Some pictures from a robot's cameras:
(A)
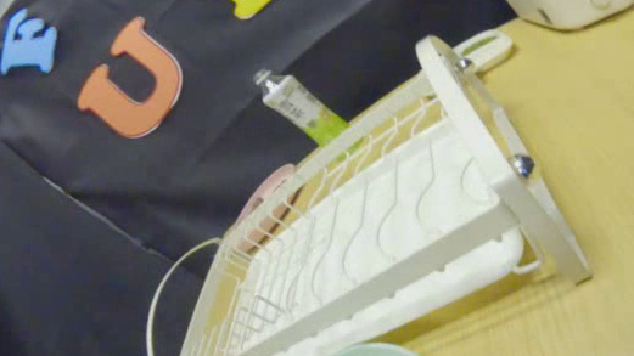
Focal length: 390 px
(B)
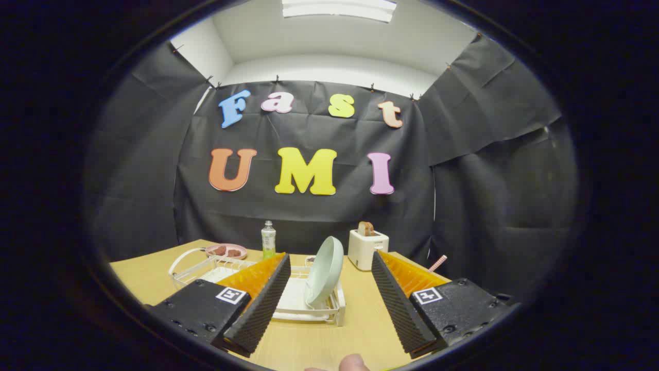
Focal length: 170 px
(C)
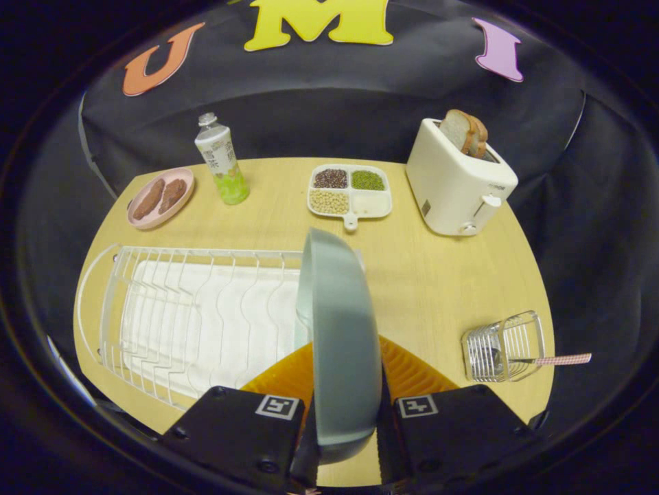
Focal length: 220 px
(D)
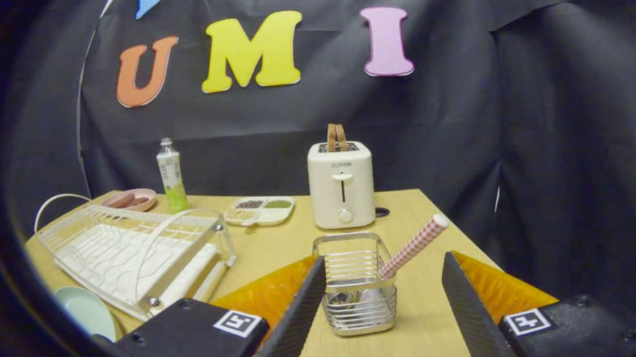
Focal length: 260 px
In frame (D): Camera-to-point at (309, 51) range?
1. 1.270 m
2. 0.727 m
2. 0.727 m
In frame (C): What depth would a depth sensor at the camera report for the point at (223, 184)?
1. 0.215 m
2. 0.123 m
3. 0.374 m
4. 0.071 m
3. 0.374 m
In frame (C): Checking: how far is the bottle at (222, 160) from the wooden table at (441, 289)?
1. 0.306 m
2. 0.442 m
2. 0.442 m
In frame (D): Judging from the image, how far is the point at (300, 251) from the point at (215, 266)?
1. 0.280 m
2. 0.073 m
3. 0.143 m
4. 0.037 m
3. 0.143 m
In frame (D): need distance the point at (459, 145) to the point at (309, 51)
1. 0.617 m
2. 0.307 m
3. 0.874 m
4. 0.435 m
1. 0.617 m
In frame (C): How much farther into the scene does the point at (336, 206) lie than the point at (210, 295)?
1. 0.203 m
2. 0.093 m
2. 0.093 m
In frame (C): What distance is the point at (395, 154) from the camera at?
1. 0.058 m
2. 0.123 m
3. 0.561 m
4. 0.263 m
3. 0.561 m
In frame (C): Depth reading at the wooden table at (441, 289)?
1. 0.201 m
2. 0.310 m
2. 0.310 m
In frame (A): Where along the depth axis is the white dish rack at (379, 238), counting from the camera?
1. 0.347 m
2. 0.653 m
1. 0.347 m
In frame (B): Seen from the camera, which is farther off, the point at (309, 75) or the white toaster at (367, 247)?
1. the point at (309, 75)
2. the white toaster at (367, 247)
1. the point at (309, 75)
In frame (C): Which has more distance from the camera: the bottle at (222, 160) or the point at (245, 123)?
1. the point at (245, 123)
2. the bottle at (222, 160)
1. the point at (245, 123)
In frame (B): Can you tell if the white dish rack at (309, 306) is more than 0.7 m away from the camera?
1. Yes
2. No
2. No
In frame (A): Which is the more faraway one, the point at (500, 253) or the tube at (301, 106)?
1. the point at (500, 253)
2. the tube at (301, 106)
2. the tube at (301, 106)
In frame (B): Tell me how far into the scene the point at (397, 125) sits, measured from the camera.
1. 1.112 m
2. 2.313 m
1. 1.112 m
